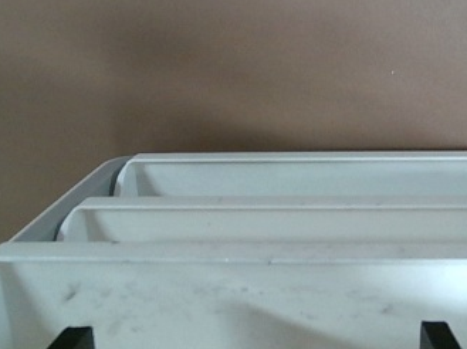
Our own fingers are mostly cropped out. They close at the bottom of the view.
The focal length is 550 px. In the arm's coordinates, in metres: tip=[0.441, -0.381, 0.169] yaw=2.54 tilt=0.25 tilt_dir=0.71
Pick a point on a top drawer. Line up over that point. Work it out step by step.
Top drawer: pixel (334, 314)
Where the gripper would land: (260, 336)
Offset right in the image ≈ 0.022 m
Offset up in the image ≈ -0.009 m, ignoring height (the point only appears above the landing spot because of the viewpoint)
Image right, in the arm's axes = (cos(yaw), sin(yaw)) = (cos(2.54), sin(2.54)) = (-0.824, 0.566)
Image up, in the arm's axes = (-sin(yaw), cos(yaw)) = (-0.566, -0.824)
Move = offset right · image right + offset up · image up = 0.022 · (-0.824, 0.566) + (-0.009) · (-0.566, -0.824) = (-0.013, 0.020) m
Target = tip + move = (0.441, -0.381) + (-0.013, 0.020) = (0.428, -0.361) m
Distance to move = √((-0.013)² + 0.020²) = 0.024 m
Lined up already (within 0.02 m)? 0.024 ≥ 0.02, so no
